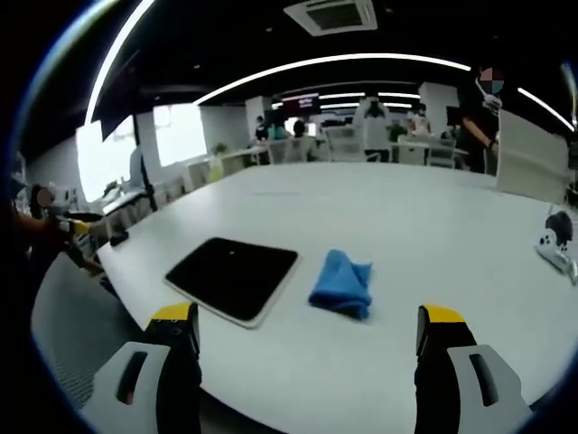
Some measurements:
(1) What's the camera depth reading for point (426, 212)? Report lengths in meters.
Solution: 0.419
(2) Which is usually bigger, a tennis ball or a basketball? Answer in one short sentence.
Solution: A basketball is bigger than a tennis ball.
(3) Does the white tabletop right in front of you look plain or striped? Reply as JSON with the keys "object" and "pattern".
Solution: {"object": "tabletop", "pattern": "plain"}
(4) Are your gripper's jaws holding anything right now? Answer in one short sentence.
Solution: No, there is nothing between my gripper's jaws.
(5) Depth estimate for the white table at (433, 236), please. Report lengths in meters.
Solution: 0.322
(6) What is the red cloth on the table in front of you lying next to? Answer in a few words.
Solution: The cloth is blue, not red; it's beside a flat black-topped object.
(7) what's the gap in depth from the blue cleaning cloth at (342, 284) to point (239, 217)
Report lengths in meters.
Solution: 0.301
